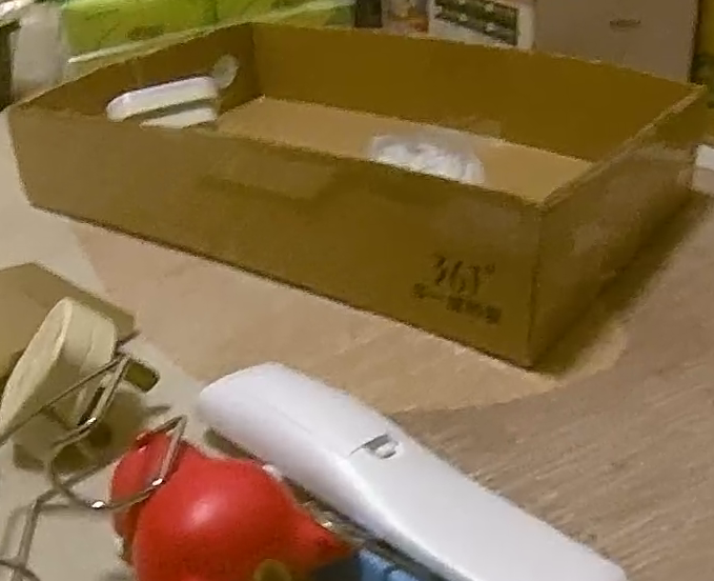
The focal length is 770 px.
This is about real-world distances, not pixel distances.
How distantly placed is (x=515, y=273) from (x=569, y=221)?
0.027 metres

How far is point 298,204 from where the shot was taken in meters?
0.313

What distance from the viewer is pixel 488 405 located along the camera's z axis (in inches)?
10.48

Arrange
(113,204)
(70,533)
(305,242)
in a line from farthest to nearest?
(113,204) > (305,242) > (70,533)

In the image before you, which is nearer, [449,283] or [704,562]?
[704,562]

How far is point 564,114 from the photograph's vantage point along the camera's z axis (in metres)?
0.448

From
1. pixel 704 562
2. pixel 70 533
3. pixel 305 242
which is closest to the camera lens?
pixel 704 562

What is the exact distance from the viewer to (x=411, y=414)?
0.865 ft

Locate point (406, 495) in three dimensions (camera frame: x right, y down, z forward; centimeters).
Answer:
(1.4, 5.6, 21.1)

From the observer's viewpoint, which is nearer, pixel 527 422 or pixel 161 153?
pixel 527 422

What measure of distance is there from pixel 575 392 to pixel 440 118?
0.908ft

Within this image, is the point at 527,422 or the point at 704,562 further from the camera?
the point at 527,422

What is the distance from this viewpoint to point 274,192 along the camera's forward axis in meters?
0.318

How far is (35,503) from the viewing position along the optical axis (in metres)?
0.233

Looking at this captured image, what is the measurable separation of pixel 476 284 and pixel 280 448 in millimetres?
95

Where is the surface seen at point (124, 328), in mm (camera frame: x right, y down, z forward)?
(-95, 13, 313)

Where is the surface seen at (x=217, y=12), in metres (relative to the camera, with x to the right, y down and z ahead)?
(-0.121, -0.250, 0.659)

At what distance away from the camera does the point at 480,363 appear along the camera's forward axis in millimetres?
287

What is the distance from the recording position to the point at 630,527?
0.704 feet

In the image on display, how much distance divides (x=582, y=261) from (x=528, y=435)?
0.253 ft

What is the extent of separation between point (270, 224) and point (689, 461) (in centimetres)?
18.9

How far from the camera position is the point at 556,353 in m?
0.291

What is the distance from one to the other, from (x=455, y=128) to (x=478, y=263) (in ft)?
0.807
